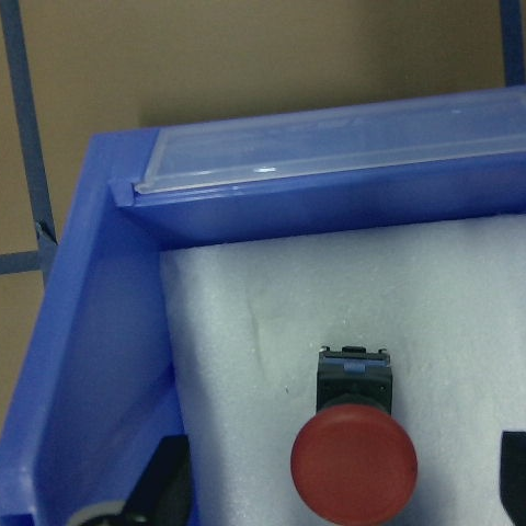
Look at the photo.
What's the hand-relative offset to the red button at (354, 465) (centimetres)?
0.3 centimetres right / 0.2 centimetres down / 0.8 centimetres back
